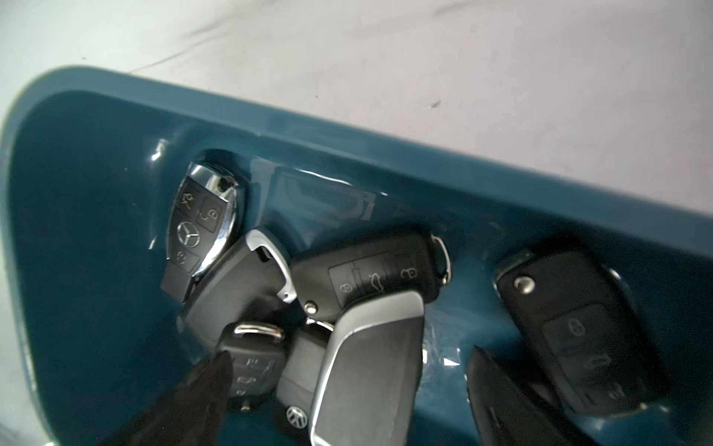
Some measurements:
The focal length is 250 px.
Query: Looking at this photo, what's the depth of the silver-edged key? A rough figure will do. Reply in plain English.
Result: The silver-edged key sits about 10 cm away.
